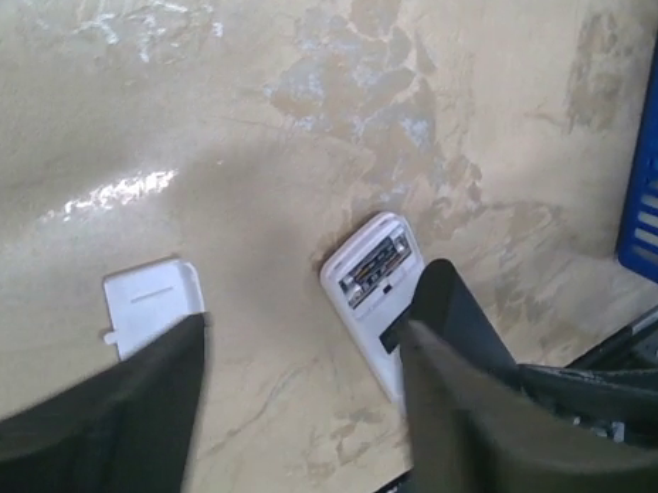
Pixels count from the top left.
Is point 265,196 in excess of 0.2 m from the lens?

Yes.

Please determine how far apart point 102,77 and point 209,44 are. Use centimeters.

4.1 cm.

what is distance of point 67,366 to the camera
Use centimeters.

21.2 cm.

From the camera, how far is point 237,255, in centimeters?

24.4 cm.

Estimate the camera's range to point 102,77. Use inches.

7.4 in.

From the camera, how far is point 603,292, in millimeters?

491 mm.

